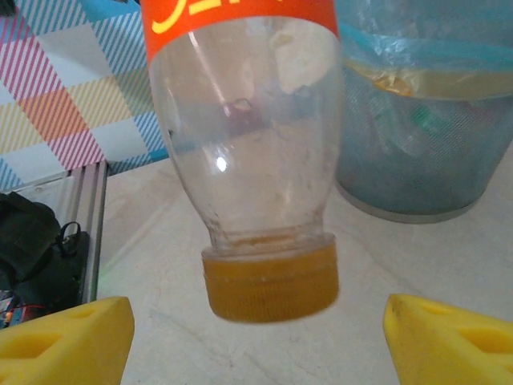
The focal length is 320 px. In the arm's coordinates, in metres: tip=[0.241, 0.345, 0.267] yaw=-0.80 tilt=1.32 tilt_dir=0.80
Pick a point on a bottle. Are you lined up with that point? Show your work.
Bottle: pixel (248, 144)
Where the gripper would land, going straight down: (257, 312)
Gap right in the picture ≈ 0.004 m
Gap up in the picture ≈ 0.017 m
Picture right, in the arm's axes = (cos(yaw), sin(yaw)) = (cos(-0.80), sin(-0.80)) = (0.697, -0.717)
Picture up, in the arm's axes = (-sin(yaw), cos(yaw)) = (0.717, 0.697)
Move = gap right × picture right + gap up × picture up = 0.004 × (0.697, -0.717) + 0.017 × (0.717, 0.697) = (0.015, 0.009) m
New position = tip + move = (0.241, 0.345) + (0.015, 0.009) = (0.256, 0.354) m
Distance to move = √(0.015² + 0.009²) = 0.017 m
Lined up (within 0.02 m)? 0.017 < 0.02, so yes
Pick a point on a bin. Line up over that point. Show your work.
Bin: pixel (425, 144)
Where the gripper would land, going straight down: (257, 312)
Gap right in the picture ≈ 0.168 m
Gap up in the picture ≈ 0.237 m
Picture right, in the arm's axes = (cos(yaw), sin(yaw)) = (cos(-0.80), sin(-0.80)) = (0.697, -0.717)
Picture up, in the arm's axes = (-sin(yaw), cos(yaw)) = (0.717, 0.697)
Move = gap right × picture right + gap up × picture up = 0.168 × (0.697, -0.717) + 0.237 × (0.717, 0.697) = (0.287, 0.045) m
New position = tip + move = (0.241, 0.345) + (0.287, 0.045) = (0.528, 0.390) m
Distance to move = √(0.287² + 0.045²) = 0.291 m
Lined up before moving (within 0.02 m)? 0.291 ≥ 0.02, so no
